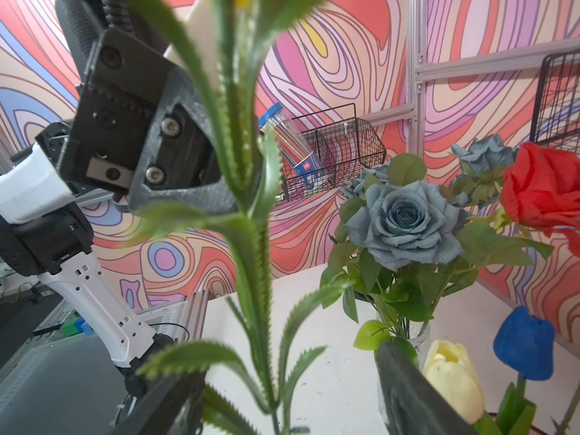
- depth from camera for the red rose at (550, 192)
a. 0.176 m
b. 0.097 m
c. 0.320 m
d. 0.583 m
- a
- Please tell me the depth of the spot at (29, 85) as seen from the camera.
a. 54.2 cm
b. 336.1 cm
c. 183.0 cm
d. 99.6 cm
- a
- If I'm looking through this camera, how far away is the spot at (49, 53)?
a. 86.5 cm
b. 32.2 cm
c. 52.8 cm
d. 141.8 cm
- c
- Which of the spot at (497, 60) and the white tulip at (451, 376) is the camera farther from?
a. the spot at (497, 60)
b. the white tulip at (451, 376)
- a
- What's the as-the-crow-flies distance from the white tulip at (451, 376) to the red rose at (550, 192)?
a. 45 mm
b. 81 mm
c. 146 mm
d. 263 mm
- c
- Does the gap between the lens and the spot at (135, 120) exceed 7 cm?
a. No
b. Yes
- b
